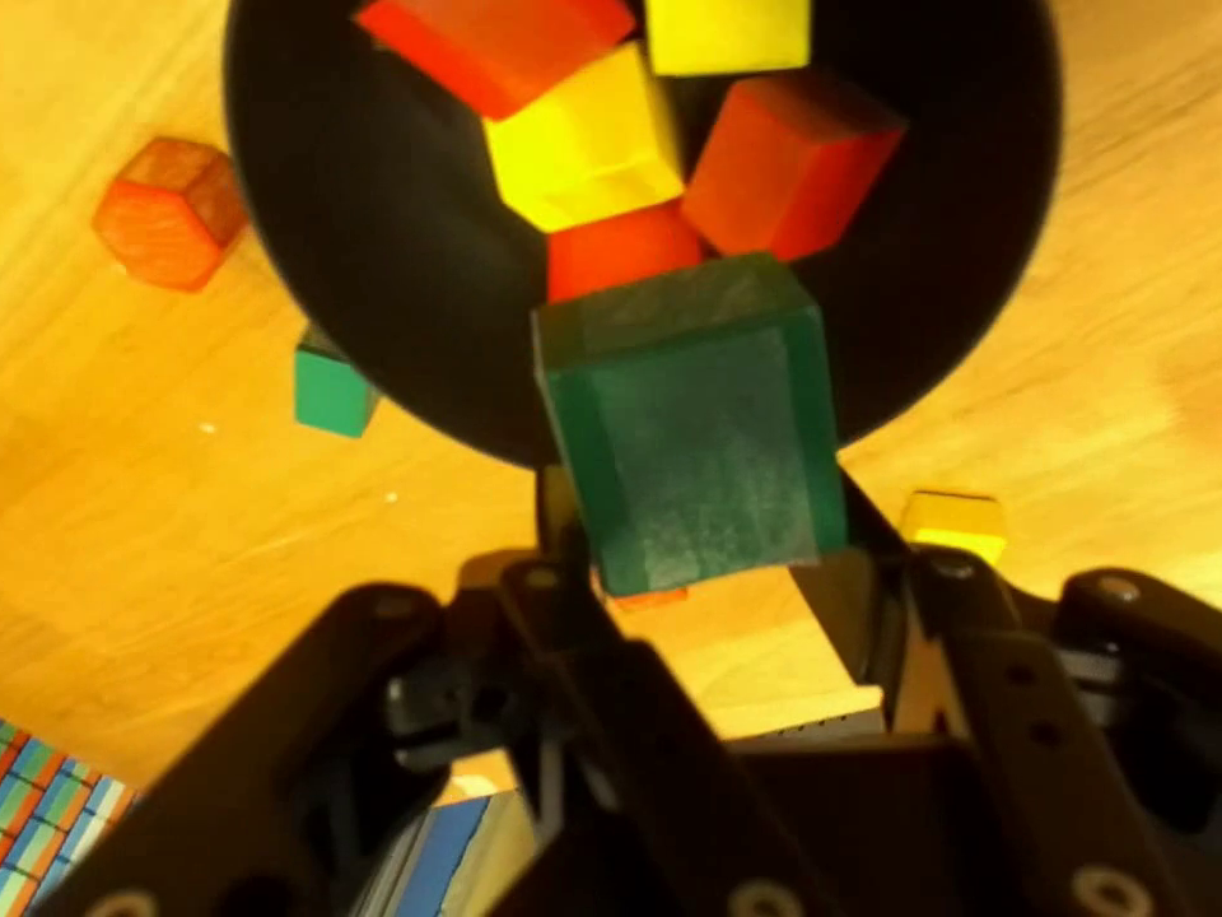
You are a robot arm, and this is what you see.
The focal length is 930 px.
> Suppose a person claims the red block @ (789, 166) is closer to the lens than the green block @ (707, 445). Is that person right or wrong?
wrong
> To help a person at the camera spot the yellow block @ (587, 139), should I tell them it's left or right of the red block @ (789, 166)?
left
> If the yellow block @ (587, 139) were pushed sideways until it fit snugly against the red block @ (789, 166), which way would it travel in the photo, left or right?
right
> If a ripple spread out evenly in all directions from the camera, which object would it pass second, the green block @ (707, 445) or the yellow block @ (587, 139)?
the yellow block
